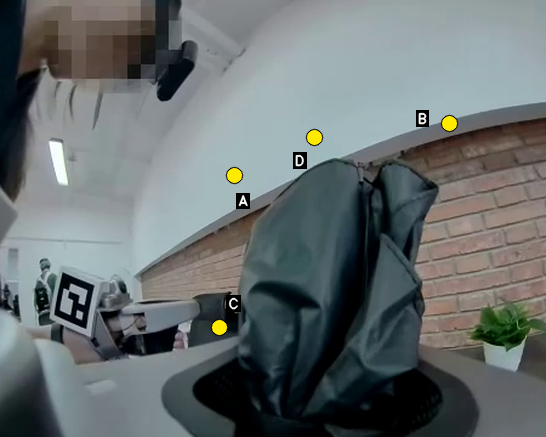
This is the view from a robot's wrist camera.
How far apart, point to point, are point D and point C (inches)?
About 40 inches.
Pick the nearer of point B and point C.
Point B.
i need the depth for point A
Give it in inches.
About 37 inches.
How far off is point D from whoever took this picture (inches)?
About 24 inches.
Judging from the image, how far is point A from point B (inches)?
About 35 inches.
